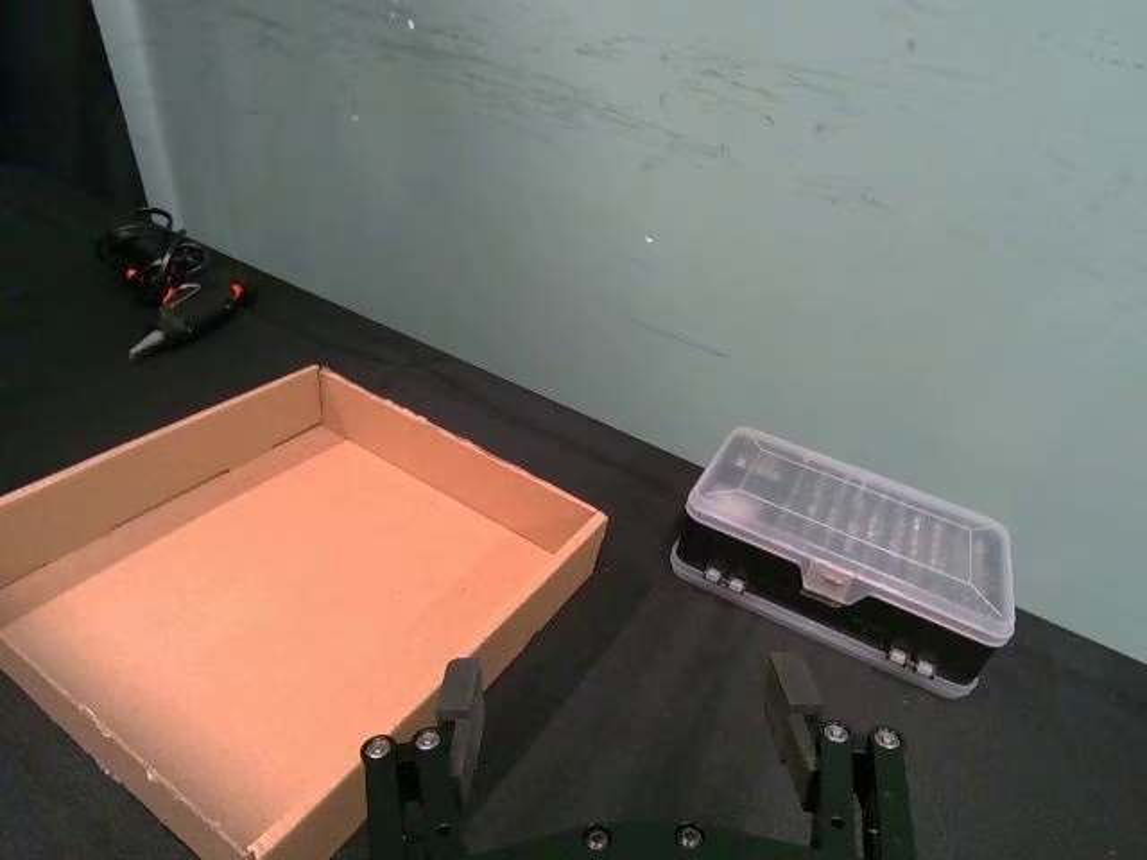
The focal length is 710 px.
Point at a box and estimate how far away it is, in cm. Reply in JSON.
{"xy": [244, 592], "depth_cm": 31.7}
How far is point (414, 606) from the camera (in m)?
0.33
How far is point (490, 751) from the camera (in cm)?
27.4
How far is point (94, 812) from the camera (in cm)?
23.5
